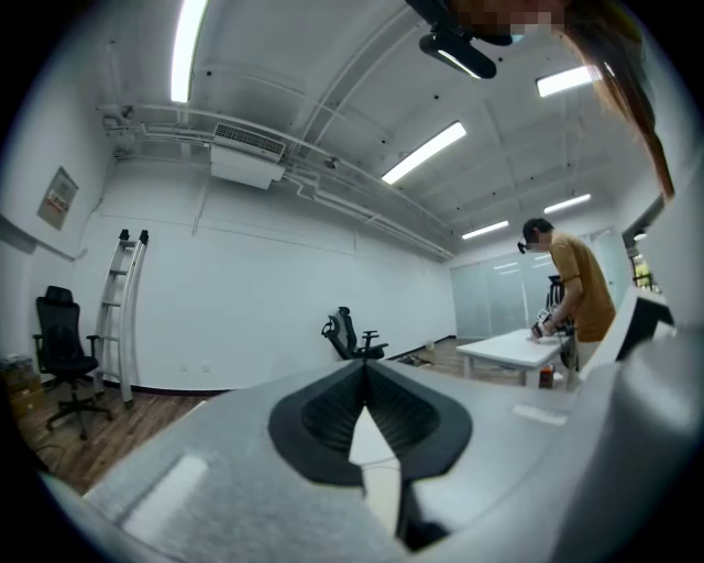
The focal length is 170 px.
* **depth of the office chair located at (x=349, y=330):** 208 centimetres.
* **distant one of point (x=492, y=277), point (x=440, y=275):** Point (x=440, y=275).
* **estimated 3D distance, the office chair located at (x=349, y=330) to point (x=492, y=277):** 376 centimetres.
